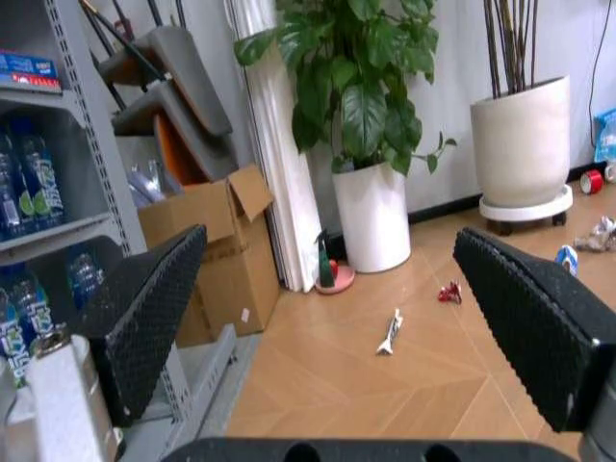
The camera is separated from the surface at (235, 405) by 105 centimeters.
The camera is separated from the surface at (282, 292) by 170 centimeters.
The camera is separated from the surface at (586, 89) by 176 centimeters.
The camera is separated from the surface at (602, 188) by 165 centimeters.
